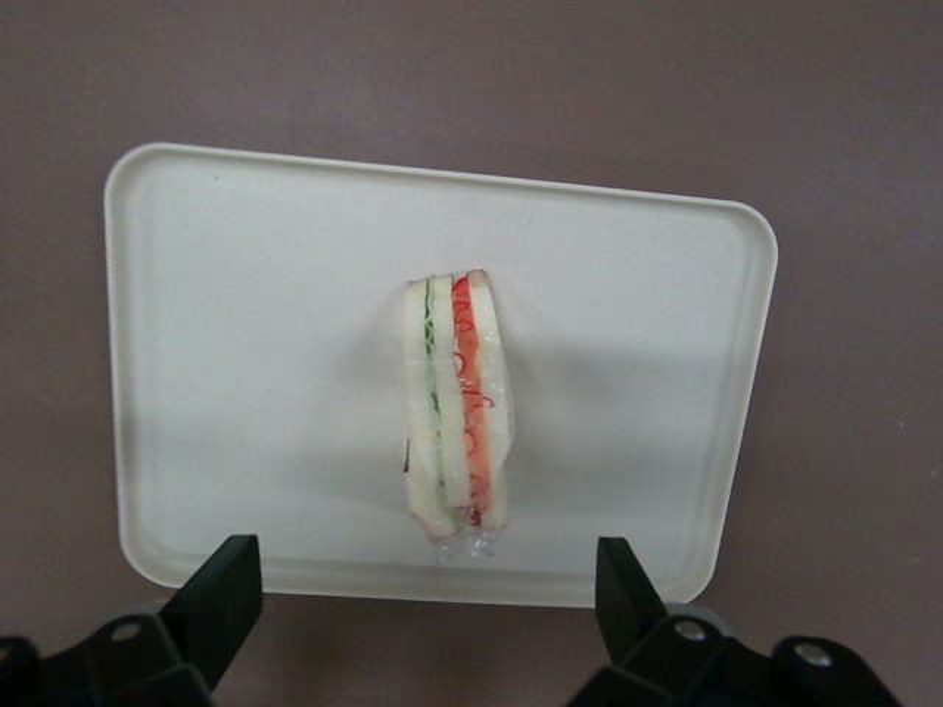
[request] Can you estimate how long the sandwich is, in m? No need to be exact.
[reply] 0.14 meters
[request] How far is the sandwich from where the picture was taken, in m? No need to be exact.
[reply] 0.28 meters
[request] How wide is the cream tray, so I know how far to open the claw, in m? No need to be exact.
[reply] 0.27 meters
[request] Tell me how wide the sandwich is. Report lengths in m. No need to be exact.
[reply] 0.05 meters
